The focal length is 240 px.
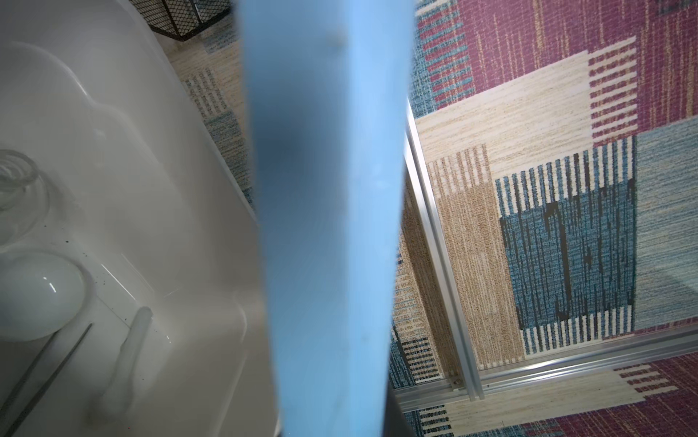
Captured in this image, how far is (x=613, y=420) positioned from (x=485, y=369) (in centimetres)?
20.3

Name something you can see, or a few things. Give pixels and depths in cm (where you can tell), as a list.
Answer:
- white pestle (128, 359): 26.0 cm
- small white bowl (37, 294)
- clear glass flask (15, 177)

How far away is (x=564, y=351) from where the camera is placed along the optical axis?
1.763ft

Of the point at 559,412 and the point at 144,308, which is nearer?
the point at 144,308

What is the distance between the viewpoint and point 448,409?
55.2 cm

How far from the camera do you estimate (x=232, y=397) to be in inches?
8.58

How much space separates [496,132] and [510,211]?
14.1 centimetres

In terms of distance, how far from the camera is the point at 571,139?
1.333ft

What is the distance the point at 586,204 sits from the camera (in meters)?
0.437

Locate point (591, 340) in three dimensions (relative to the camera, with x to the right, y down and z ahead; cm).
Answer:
(53.2, 25.3, 53.0)

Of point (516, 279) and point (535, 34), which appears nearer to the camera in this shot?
point (535, 34)

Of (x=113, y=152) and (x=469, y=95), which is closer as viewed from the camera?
(x=113, y=152)

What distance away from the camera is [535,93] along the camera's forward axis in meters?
0.391

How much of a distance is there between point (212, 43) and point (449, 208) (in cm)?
49.4

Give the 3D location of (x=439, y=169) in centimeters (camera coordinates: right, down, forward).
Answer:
(17.0, -7.7, 44.6)

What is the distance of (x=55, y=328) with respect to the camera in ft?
0.698

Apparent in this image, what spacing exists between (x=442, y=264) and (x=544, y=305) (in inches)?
10.41

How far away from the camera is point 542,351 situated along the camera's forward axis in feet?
1.792
